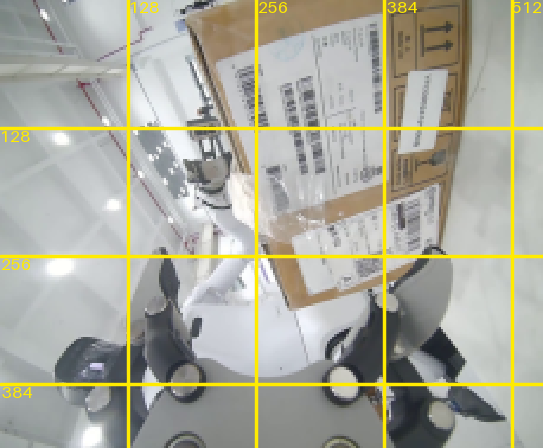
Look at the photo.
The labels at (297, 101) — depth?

0.125 m

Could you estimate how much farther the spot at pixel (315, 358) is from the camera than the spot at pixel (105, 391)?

0.419 m

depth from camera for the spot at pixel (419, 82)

0.130 m

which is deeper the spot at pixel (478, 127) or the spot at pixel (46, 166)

the spot at pixel (46, 166)

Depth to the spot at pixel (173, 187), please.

6.064 m

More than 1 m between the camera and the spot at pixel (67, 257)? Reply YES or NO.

YES

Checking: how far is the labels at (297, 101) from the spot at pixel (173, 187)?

6.674 m

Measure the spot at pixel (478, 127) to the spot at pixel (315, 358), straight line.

0.518 m

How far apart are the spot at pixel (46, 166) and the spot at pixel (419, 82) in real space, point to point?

5.036 m

